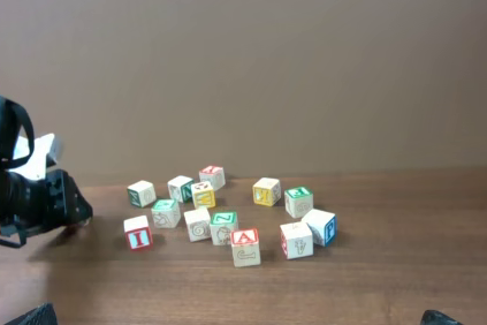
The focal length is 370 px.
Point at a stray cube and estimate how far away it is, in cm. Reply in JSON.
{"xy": [321, 220], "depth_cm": 43.6}
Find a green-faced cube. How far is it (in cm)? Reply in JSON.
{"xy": [223, 224], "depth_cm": 45.7}
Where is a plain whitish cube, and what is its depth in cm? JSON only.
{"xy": [298, 244], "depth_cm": 41.6}
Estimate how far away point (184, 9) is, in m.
0.538
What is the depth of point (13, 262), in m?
0.489
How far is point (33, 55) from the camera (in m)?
0.598
